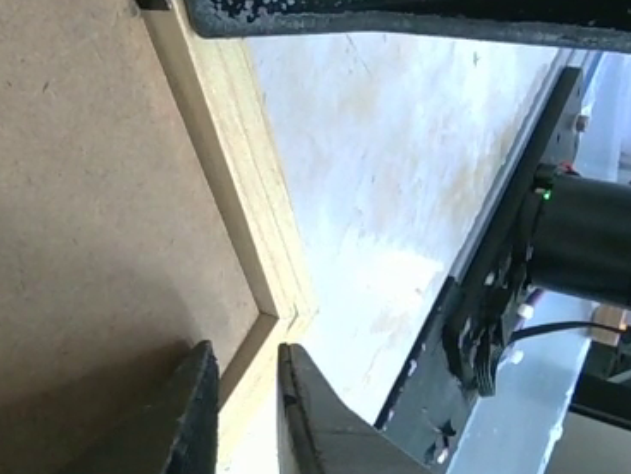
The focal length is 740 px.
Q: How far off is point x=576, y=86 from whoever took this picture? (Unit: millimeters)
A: 444
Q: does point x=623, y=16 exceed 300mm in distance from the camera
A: no
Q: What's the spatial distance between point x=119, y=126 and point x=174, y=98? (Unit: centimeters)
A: 1.5
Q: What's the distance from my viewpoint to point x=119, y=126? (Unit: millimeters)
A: 120
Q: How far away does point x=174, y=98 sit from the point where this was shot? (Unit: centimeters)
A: 13.2
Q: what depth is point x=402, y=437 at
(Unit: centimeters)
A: 32.6
